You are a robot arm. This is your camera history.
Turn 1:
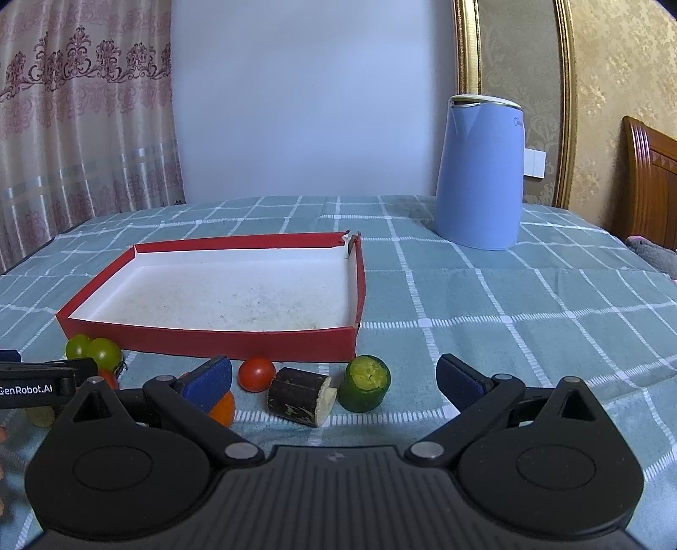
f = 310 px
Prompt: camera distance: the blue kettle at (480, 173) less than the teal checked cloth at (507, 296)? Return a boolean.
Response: false

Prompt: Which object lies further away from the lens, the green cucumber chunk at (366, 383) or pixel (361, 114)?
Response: pixel (361, 114)

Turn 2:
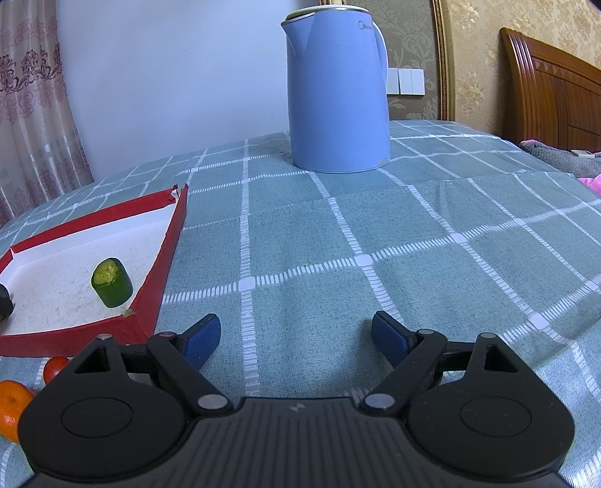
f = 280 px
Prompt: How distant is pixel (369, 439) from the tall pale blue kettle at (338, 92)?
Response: 350 millimetres

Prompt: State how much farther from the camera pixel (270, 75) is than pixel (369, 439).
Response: 827 millimetres

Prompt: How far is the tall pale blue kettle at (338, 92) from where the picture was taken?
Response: 311 millimetres

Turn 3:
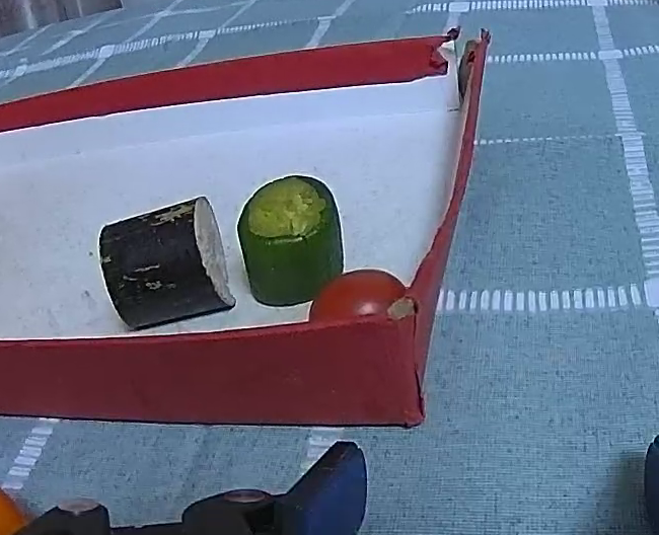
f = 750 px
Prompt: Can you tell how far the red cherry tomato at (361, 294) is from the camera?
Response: 193 millimetres

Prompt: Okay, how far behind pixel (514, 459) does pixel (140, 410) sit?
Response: 33 millimetres

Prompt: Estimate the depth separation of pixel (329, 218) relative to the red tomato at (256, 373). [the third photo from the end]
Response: 345 millimetres

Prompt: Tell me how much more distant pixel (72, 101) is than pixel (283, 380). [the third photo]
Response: 187 millimetres

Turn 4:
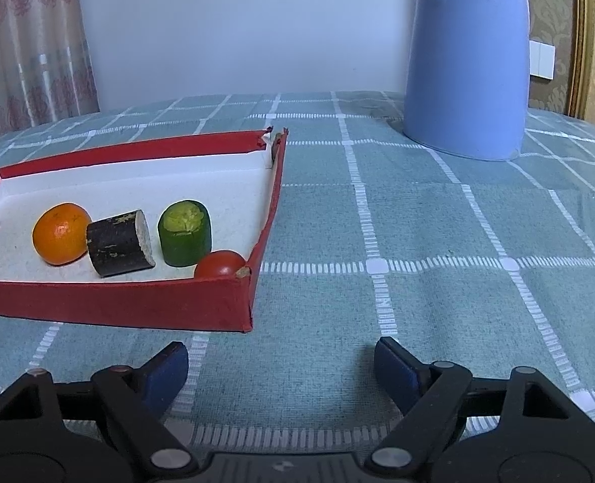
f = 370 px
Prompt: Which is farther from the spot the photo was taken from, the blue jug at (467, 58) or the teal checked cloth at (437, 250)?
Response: the blue jug

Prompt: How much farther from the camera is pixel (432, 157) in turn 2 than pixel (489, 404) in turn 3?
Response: 198 millimetres

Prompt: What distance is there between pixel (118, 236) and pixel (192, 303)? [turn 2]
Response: 170 millimetres

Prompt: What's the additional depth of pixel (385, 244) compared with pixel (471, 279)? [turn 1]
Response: 96 millimetres

